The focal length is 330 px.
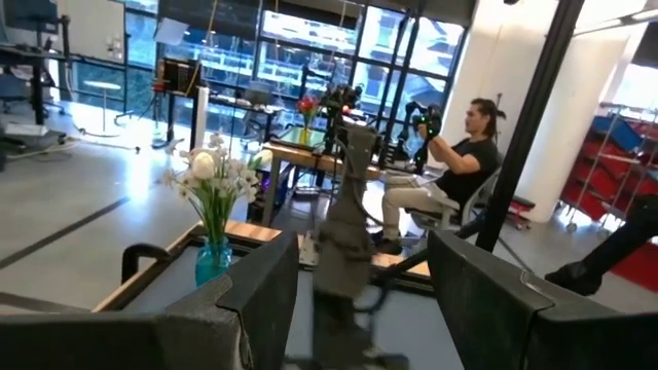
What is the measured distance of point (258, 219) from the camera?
2607 millimetres

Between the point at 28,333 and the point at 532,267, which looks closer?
the point at 28,333

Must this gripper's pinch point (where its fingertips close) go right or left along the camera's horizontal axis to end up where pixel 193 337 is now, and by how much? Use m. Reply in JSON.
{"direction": "left", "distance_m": 0.029}

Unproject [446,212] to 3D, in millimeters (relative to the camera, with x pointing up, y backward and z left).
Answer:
(-176, -2429, -834)

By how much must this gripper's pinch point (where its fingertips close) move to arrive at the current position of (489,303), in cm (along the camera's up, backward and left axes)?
(-0.6, 3.8, -2.4)

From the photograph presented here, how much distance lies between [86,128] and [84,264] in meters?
2.845

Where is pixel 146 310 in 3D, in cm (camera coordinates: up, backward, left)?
(-22.9, -61.5, 34.6)

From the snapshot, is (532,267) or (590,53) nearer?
(532,267)

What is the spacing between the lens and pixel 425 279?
897 millimetres

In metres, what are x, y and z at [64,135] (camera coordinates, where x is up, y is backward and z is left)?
(0.564, -3.505, 2.855)

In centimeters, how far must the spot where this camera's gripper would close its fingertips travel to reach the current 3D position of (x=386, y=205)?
252.3

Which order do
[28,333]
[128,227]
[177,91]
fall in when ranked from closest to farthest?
[28,333] → [128,227] → [177,91]

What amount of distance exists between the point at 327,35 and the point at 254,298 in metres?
4.935

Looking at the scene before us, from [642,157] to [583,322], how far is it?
528.1cm

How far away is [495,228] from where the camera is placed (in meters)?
0.786

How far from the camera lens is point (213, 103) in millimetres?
3979

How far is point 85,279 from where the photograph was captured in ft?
5.857

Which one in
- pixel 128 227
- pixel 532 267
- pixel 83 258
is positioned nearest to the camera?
pixel 83 258

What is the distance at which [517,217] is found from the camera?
4455 millimetres

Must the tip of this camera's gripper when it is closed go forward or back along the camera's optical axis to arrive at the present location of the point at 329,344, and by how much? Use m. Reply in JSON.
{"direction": "forward", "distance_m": 0.292}

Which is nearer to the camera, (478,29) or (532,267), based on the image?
(532,267)

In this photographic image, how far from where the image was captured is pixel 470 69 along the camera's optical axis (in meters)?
4.492

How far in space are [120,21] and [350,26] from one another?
294.9cm

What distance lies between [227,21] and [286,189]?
2.812m

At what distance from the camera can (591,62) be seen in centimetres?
392.4

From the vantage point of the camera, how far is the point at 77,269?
183.1cm

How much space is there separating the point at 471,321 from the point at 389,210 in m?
2.539
